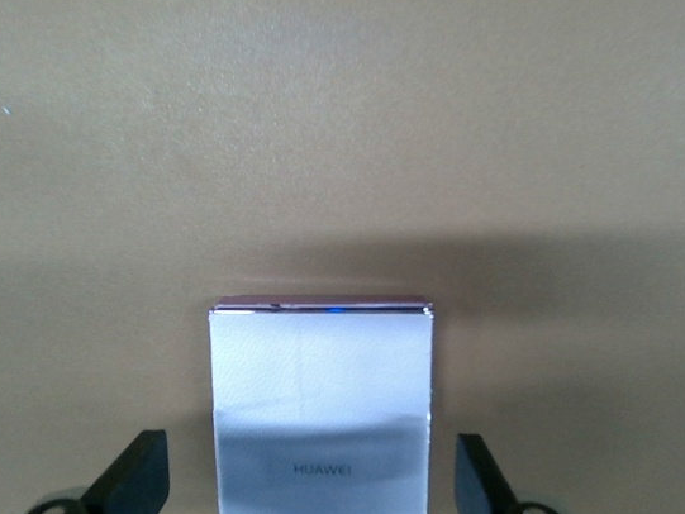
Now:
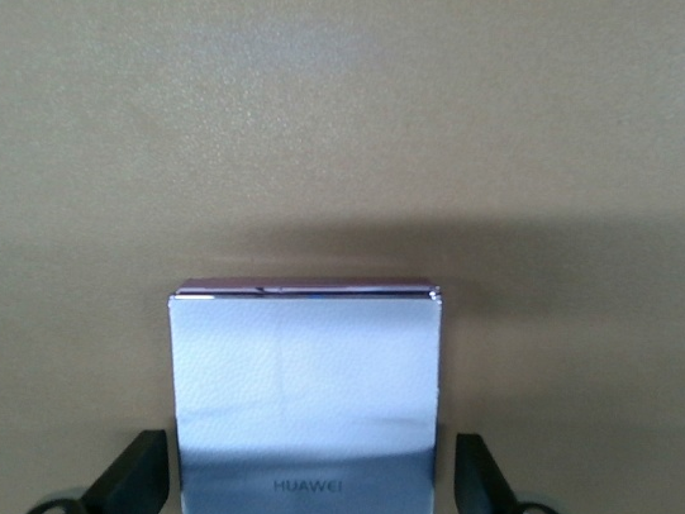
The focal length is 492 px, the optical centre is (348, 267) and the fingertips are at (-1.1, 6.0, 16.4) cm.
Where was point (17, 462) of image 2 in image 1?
[76, 449]
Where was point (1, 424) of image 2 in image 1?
[64, 417]
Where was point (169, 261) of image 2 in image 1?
[207, 281]
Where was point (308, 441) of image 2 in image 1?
[322, 432]
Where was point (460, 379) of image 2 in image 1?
[455, 377]
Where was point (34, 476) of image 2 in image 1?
[91, 462]
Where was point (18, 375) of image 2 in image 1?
[78, 376]
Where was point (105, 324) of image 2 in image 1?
[153, 334]
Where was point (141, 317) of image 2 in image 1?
[182, 327]
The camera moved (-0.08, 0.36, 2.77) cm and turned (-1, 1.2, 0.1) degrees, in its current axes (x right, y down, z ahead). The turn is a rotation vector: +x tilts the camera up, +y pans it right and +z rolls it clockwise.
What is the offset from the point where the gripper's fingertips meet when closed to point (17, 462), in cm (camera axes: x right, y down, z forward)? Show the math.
Match in image 1: (76, 449)
Lens distortion: small
Without the rotation = (76, 449) rotated by (1, -1.2, -0.1) degrees = (64, 442)
Disparity in x = 64 - 17 = 47 px
Pixels from centre = 64 - 348 = -284 px
Depth = (focal length * move right - pixels from centre * move ahead) / disparity = (492 * (-0.08) - (-284) * 2.77) / 47 = (-39.36 - (-786.68)) / 47 = 747.32 / 47 = 15.9 cm
Right of the camera ~ -10.9 cm
Down from the camera ~ 6.4 cm
From the fingertips = (right, down, depth) - fingertips = (-10.9, 6.4, 15.9) - (-1.1, 6.0, 16.4) = (-9.8, 0.4, -0.5) cm
Between the fingers? no
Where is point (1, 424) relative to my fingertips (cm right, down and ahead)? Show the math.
Match in image 1: (64, 417)
Lens distortion: small
Without the rotation = (64, 417) rotated by (1, -1.2, -0.1) degrees = (52, 410)
Disparity in x = 52 - 1 = 51 px
Pixels from centre = 52 - 348 = -296 px
Depth = (focal length * move right - pixels from centre * move ahead) / disparity = (492 * (-0.08) - (-296) * 2.77) / 51 = (-39.36 - (-819.92)) / 51 = 780.56 / 51 = 15.3 cm
Right of the camera ~ -10.9 cm
Down from the camera ~ 5.0 cm
From the fingertips = (right, down, depth) - fingertips = (-10.9, 5.0, 15.3) - (-1.1, 6.0, 16.4) = (-9.8, -1.0, -1.1) cm
Between the fingers? no
